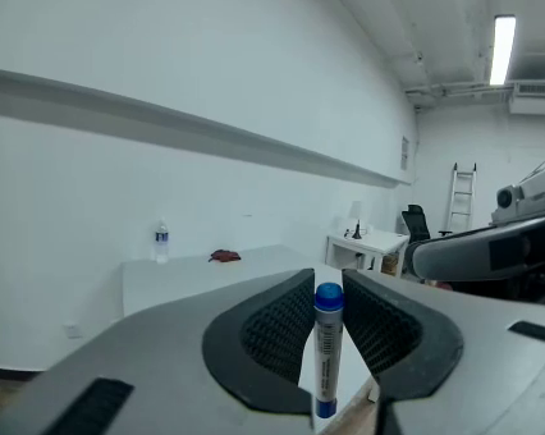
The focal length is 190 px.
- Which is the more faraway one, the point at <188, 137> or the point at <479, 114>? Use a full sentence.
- From the camera's viewpoint, the farther of the point at <188, 137> and the point at <479, 114> is the point at <479, 114>.
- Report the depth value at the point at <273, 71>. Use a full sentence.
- The z-distance from the camera to the point at <273, 71> is 882mm.
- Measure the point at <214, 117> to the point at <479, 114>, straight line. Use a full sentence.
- The point at <214, 117> and the point at <479, 114> sit about 3928mm from each other.
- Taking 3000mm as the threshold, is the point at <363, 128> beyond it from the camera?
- no
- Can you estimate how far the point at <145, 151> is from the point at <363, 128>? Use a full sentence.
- distance from the point at <363, 128> to the point at <145, 151> is roughly 1678mm
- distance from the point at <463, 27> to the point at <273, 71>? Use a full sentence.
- As the crow flies, the point at <463, 27> to the point at <273, 71> is 2148mm.
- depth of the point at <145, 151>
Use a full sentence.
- The depth at the point at <145, 151> is 789mm.
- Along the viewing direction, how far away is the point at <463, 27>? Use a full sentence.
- The distance from the camera to the point at <463, 27> is 707mm.
